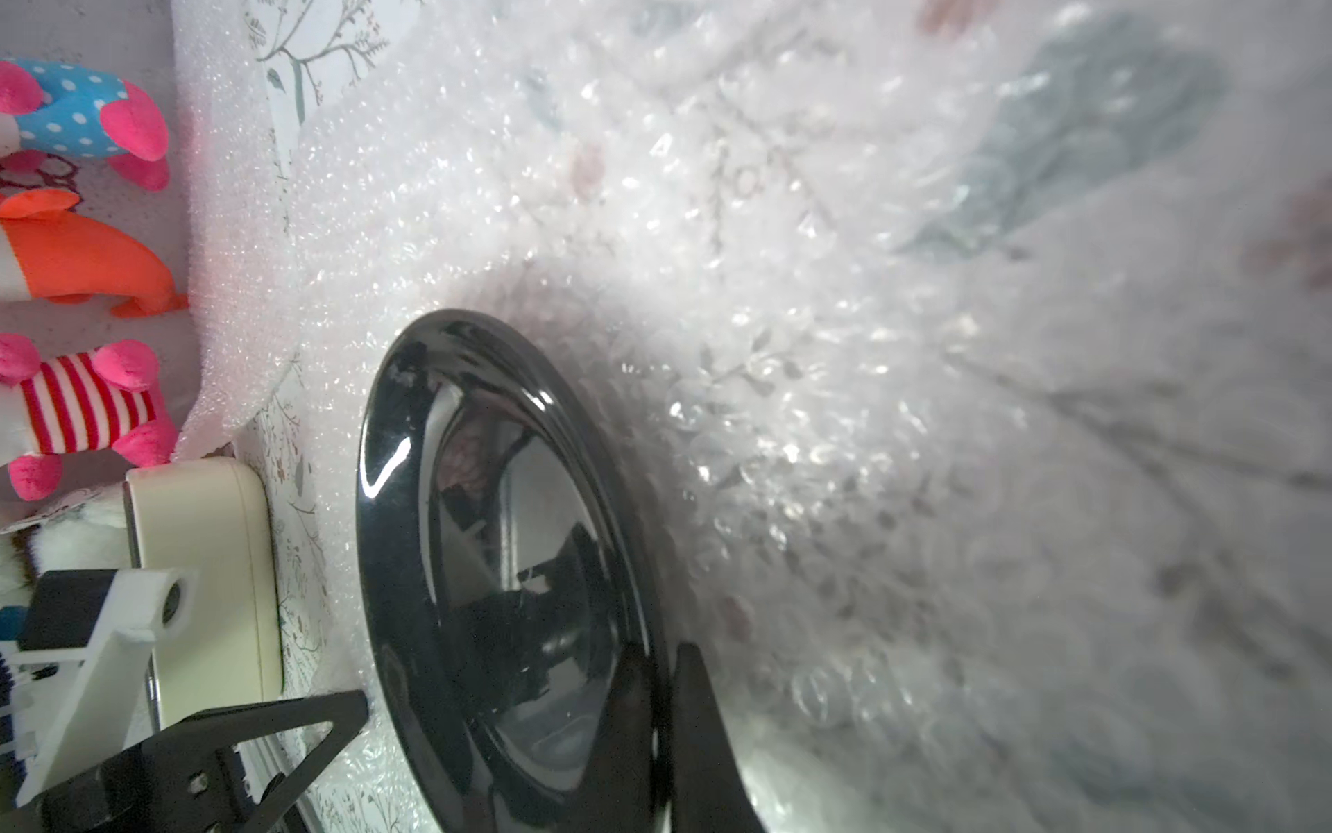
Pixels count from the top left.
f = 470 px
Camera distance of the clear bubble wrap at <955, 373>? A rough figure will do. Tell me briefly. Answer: It's 70 millimetres away.
